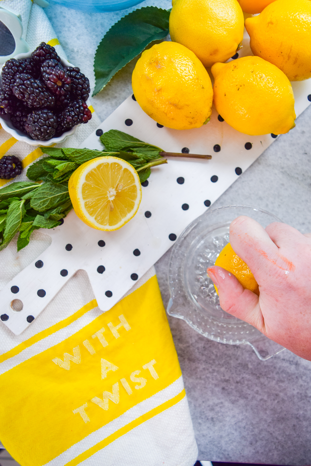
Tell me the width of the glass citrus juicer in the real world. (in m) Round it. Just the number.
0.12
What would you say the width of the yellow lemon at 173,86 is, in m? Round it. Just the number.
0.06
Tell me if the halved lemon at 105,193 is wider than 0.1 m.
no
How long does the large green leaf at 128,42 measure from end to end, in m? Round it. Just the number.
0.10
Depth to the large green leaf at 128,42, please. (in m) Round it. Just the number.
0.34
